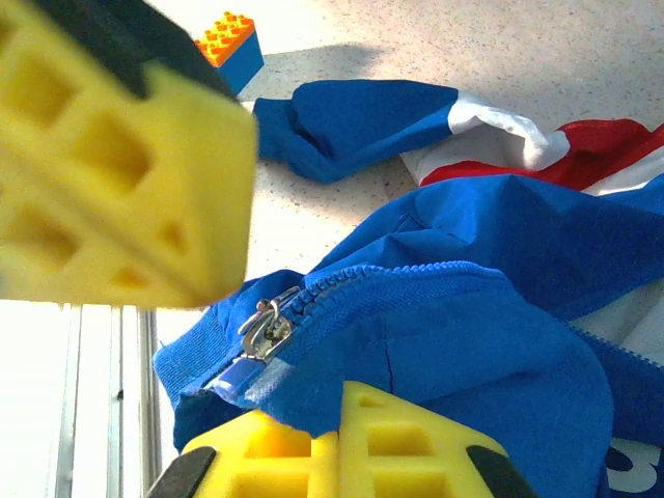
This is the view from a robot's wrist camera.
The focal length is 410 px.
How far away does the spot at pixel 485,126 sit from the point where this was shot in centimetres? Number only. 27.3
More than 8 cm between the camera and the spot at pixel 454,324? Yes.
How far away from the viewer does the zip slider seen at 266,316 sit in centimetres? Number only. 8.3
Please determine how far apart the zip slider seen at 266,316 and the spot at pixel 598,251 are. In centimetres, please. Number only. 23.0
